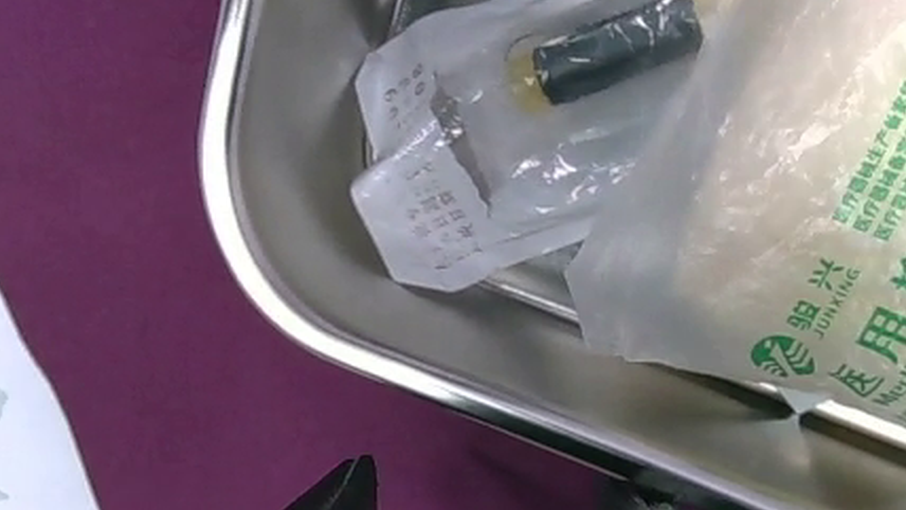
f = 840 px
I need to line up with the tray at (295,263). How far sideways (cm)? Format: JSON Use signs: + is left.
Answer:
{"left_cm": 3.1}
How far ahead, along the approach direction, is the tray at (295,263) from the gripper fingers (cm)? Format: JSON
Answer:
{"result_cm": 2.2}
